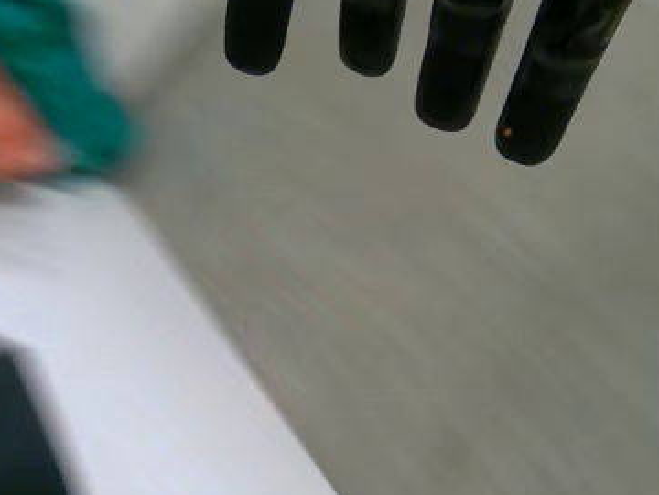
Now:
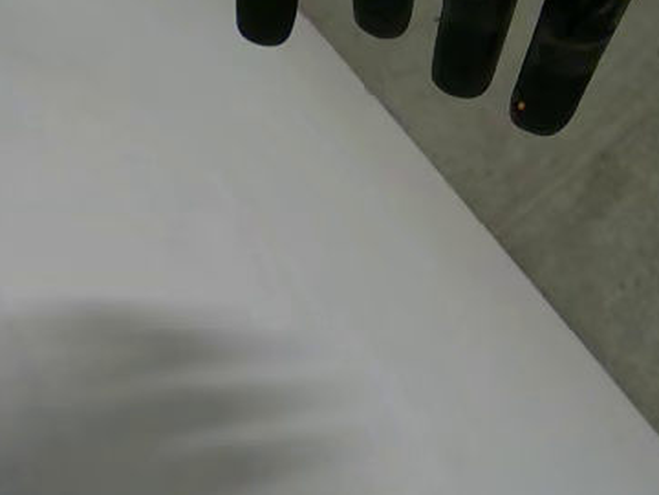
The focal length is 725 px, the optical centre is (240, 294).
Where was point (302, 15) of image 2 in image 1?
[168, 255]
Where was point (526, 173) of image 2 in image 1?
[380, 444]
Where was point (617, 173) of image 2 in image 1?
[466, 455]
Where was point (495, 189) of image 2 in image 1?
[350, 457]
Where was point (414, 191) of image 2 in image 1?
[267, 472]
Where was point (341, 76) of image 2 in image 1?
[201, 327]
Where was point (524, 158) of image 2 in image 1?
[378, 429]
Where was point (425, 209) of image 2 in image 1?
out of view
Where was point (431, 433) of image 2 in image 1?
out of view
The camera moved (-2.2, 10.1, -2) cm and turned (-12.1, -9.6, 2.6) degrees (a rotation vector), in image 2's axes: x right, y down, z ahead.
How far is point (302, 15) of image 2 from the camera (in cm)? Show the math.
Match in image 1: (168, 255)
Lens distortion: small
With the camera's turn undone = (168, 255) rotated by (12.1, 9.6, -2.6) degrees = (285, 98)
Disparity in y = 98 - 15 = 83 px
Pixels from centre = 98 - 294 = -196 px
Depth = (focal length × move down - pixels from centre × move ahead) / disparity = (725 × 10.1 - (-196) × (-2)) / 83 = (7322.5 - 392) / 83 = 6930.5 / 83 = 83.5 cm
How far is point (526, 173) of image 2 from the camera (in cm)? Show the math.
Match in image 1: (380, 444)
Lens distortion: small
With the camera's turn undone = (380, 444) rotated by (12.1, 9.6, -2.6) degrees = (511, 282)
Disparity in y = 282 - 173 = 109 px
Pixels from centre = 282 - 294 = -12 px
Depth = (focal length × move down - pixels from centre × move ahead) / disparity = (725 × 10.1 - (-12) × (-2)) / 109 = (7322.5 - 24) / 109 = 7298.5 / 109 = 67.0 cm
